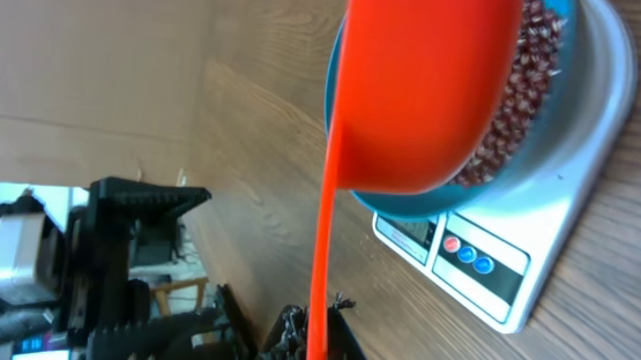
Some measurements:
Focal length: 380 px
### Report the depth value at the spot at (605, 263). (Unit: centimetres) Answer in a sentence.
The spot at (605, 263) has a depth from the camera of 21.2 centimetres.

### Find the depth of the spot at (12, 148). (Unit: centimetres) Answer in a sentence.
As far as I can tell, the spot at (12, 148) is 79.5 centimetres from the camera.

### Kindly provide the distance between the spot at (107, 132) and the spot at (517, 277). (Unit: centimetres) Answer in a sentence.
The 3D distance between the spot at (107, 132) and the spot at (517, 277) comes to 91.3 centimetres.

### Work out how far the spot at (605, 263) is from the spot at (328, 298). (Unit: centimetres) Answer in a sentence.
The segment joining the spot at (605, 263) and the spot at (328, 298) has a length of 28.3 centimetres.

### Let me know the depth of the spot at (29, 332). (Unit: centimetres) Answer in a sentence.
Relative to the camera, the spot at (29, 332) sits at a depth of 27.4 centimetres.

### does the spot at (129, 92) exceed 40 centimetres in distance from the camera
yes

